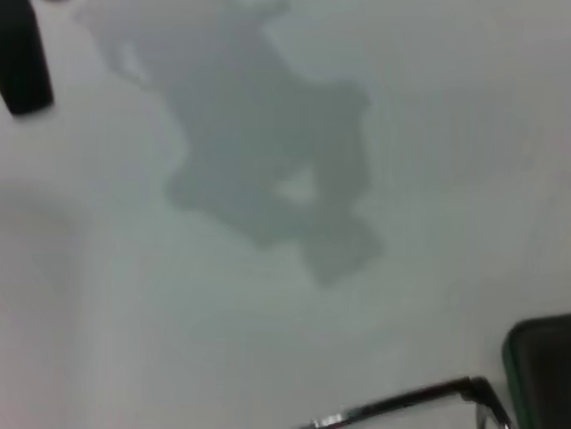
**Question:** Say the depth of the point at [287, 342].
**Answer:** About 0.247 metres

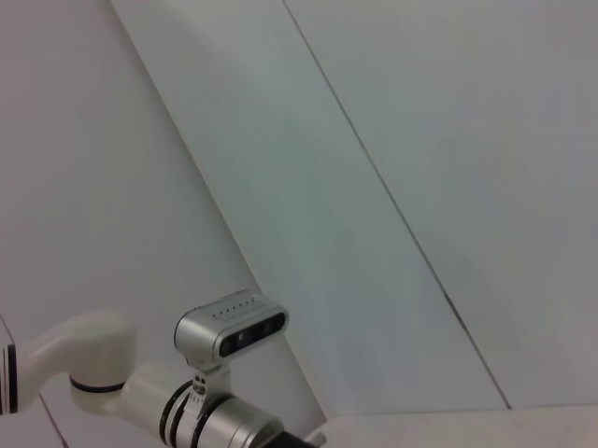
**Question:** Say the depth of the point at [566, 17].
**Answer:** About 0.483 metres

